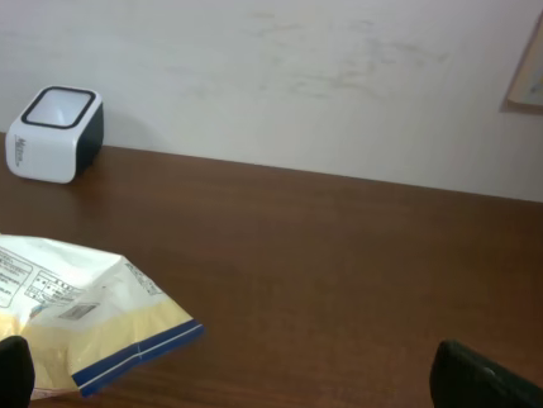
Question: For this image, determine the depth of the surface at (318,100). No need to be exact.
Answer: 587 mm

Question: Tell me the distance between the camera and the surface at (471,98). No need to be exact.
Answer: 587 mm

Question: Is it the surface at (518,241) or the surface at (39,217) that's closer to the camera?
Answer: the surface at (39,217)

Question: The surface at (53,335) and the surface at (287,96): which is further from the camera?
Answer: the surface at (287,96)

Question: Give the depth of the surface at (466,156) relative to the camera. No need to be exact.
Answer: 628 mm

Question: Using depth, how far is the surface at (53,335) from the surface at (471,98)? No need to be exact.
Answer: 579 mm

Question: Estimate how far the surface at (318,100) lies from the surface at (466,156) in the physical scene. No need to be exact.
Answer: 234 mm

